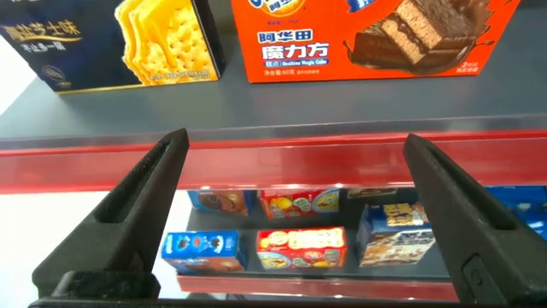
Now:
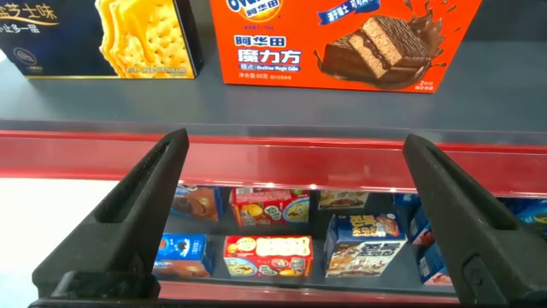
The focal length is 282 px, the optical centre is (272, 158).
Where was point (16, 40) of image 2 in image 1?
[44, 58]
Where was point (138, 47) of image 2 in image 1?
[160, 53]
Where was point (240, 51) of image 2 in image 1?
[264, 49]
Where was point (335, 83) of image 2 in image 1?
[367, 73]
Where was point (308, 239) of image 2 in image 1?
[340, 230]
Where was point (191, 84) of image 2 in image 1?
[215, 86]
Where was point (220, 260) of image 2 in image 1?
[254, 255]
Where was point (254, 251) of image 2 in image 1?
[286, 244]
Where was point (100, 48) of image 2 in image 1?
[123, 58]
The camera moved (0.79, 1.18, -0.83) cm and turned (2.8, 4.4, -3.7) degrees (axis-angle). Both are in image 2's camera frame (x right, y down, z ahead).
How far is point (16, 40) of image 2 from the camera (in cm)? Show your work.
Same point in image 1: (44, 58)
Lens distortion: small
Corrected for the turn = (44, 58) rotated by (-2.8, -4.4, 3.7) degrees = (17, 51)
Shift in y = 51 - 40 = 11 px
Pixels from centre = 51 - 158 = -107 px
Depth = (focal length * move down - pixels from centre * move ahead) / shift = (282 * 1.18 - (-107) * (-0.83)) / 11 = (332.76 - 88.81) / 11 = 243.95 / 11 = 22.2 cm
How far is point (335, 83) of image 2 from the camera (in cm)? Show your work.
Same point in image 1: (367, 73)
Lens distortion: small
Corrected for the turn = (367, 73) rotated by (-2.8, -4.4, 3.7) degrees = (347, 95)
Shift in x = 347 - 335 = 12 px
Pixels from centre = 347 - 272 = 75 px
Depth = (focal length * move right - pixels from centre * move ahead) / shift = (282 * 0.79 - 75 * (-0.83)) / 12 = (222.78 - (-62.25)) / 12 = 285.03 / 12 = 23.8 cm
